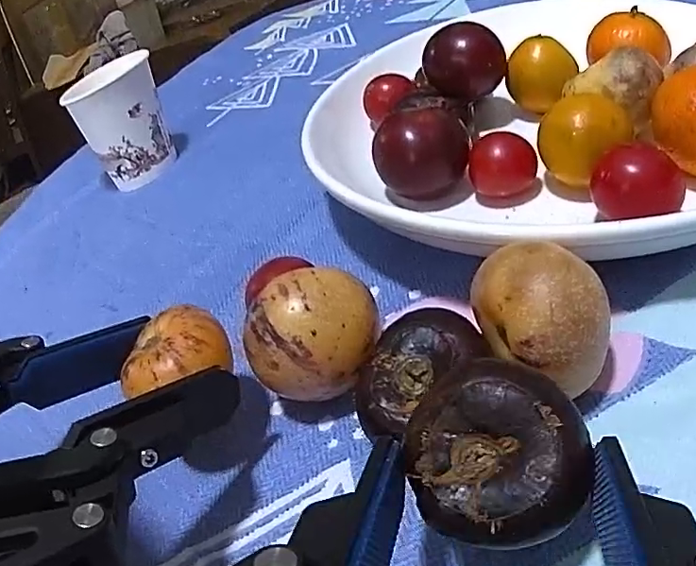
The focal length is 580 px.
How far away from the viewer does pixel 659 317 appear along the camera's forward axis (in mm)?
167

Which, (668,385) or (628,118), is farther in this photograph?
(628,118)

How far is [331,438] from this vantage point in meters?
0.181

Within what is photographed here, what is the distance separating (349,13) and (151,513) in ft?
1.736

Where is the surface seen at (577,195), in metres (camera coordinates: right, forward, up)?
(0.089, 0.214, 0.035)

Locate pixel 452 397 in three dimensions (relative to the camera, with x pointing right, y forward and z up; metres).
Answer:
(0.021, 0.116, -0.023)

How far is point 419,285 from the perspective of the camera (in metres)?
0.219

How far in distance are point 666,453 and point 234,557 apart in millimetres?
129

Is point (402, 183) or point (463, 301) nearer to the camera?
point (463, 301)

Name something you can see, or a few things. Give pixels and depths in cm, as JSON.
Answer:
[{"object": "dark fruit", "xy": [497, 452], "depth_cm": 10.9}]

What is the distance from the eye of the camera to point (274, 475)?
0.178 metres

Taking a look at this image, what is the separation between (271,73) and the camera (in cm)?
49.6

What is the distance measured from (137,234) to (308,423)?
0.206 metres

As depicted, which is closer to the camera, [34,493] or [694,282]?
[34,493]

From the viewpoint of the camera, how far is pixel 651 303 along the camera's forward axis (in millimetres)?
173

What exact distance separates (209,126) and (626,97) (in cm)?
33.3

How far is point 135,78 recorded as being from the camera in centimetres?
36.2

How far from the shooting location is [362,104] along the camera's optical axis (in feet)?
1.012
